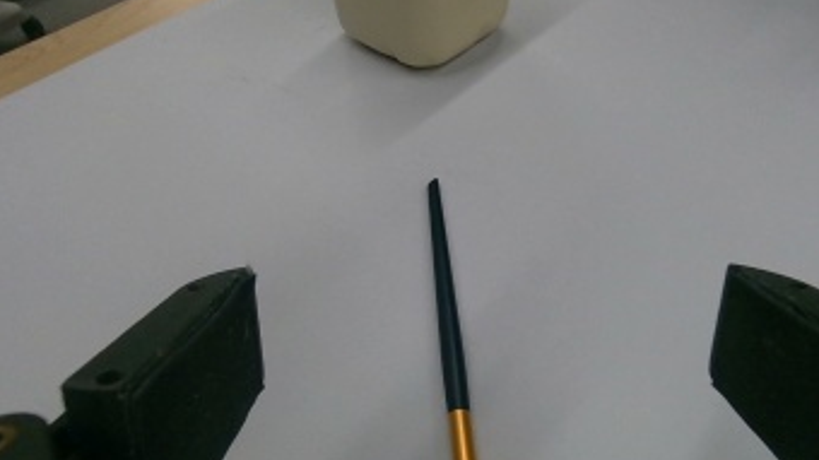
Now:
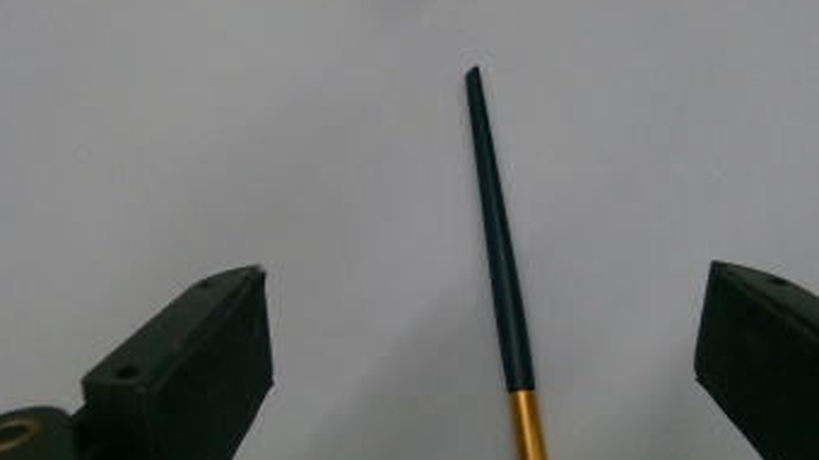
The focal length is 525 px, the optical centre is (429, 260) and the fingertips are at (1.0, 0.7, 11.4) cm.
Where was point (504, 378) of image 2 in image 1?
[445, 401]
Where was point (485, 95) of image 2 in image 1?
[441, 197]
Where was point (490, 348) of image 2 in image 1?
[436, 383]
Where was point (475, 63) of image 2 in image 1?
[436, 176]
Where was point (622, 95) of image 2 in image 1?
[546, 201]
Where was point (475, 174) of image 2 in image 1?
[430, 251]
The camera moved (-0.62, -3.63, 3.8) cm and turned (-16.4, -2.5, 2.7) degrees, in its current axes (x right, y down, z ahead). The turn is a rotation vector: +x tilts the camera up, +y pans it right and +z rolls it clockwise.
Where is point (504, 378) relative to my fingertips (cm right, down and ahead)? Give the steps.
Match in image 1: (445, 401)
Lens distortion: small
With the camera's turn undone = (445, 401) rotated by (16.4, 2.5, -2.7) degrees = (470, 246)
Shift in y = 246 - 378 = -132 px
Pixels from centre = 246 - 260 = -14 px
Depth = (focal length · move down - pixels from centre · move ahead) / shift = (525 · (-3.63) - (-14) · 3.8) / (-132) = (-1905.75 - (-53.2)) / (-132) = -1852.55 / (-132) = 14.0 cm
Right of the camera = (x - centre x) · depth / focal length = (504 - 429) · 14.0 / 525 = 2.0 cm
Down from the camera = (y - centre y) · depth / focal length = (378 - 260) · 14.0 / 525 = 3.1 cm
From the fingertips = (right, down, depth) - fingertips = (2.0, 3.1, 14.0) - (1.0, 0.7, 11.4) = (1.0, 2.4, 2.6) cm
Would closing now pinch that exact spot? no
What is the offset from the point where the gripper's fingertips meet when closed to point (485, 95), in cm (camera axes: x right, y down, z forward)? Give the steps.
Match in image 1: (441, 197)
Lens distortion: small
With the camera's turn undone = (441, 197) rotated by (16.4, 2.5, -2.7) degrees = (459, 33)
Shift in y = 33 - 95 = -62 px
Pixels from centre = 33 - 260 = -227 px
Depth = (focal length · move down - pixels from centre · move ahead) / shift = (525 · (-3.63) - (-227) · 3.8) / (-62) = (-1905.75 - (-862.6)) / (-62) = -1043.15 / (-62) = 16.8 cm
Right of the camera = (x - centre x) · depth / focal length = (485 - 429) · 16.8 / 525 = 1.8 cm
Down from the camera = (y - centre y) · depth / focal length = (95 - 260) · 16.8 / 525 = -5.3 cm
From the fingertips = (right, down, depth) - fingertips = (1.8, -5.3, 16.8) - (1.0, 0.7, 11.4) = (0.8, -6.0, 5.4) cm
Would closing now pinch that exact spot? no
